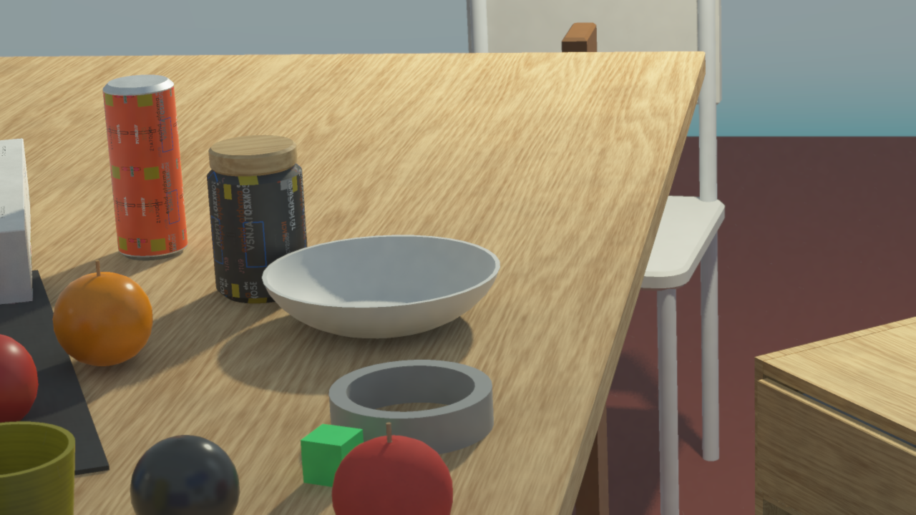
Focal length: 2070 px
So how far away from us is the bowl @ column 381, row 284 in this picture? Report lengths in feet. 4.8
How much further from the camera does the spot at column 645, row 191 appear to be than the jar @ column 253, row 211? Report lengths in feet. 0.9
The spot at column 174, row 139 or the block @ column 327, row 452, which one's closer? block @ column 327, row 452
